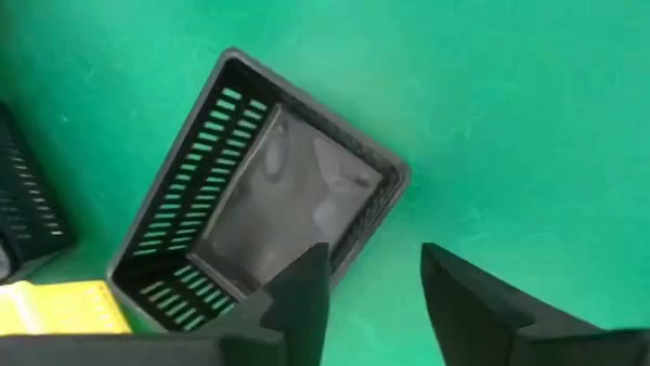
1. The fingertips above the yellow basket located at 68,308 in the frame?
Yes.
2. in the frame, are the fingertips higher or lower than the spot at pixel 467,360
The fingertips are higher in the frame.
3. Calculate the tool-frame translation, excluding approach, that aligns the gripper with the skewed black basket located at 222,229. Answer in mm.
You'd move 98 millimetres to the left and 47 millimetres down.
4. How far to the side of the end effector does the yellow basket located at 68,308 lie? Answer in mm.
From here, 194 millimetres to the left.
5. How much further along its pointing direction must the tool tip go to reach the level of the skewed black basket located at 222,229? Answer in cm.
12.3 centimetres forward.
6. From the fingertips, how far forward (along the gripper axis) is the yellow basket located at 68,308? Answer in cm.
9.1 centimetres in the pointing direction.
